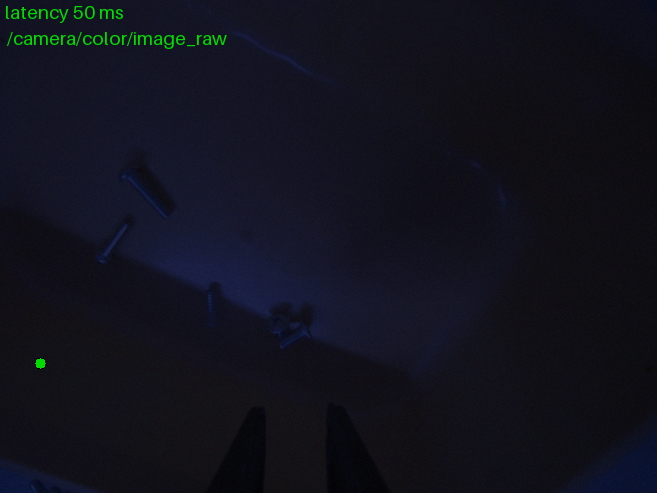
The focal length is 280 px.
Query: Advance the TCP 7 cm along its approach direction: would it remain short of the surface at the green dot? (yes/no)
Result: No
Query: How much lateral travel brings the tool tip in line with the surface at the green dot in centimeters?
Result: Estimate: 11.5 cm to the left.
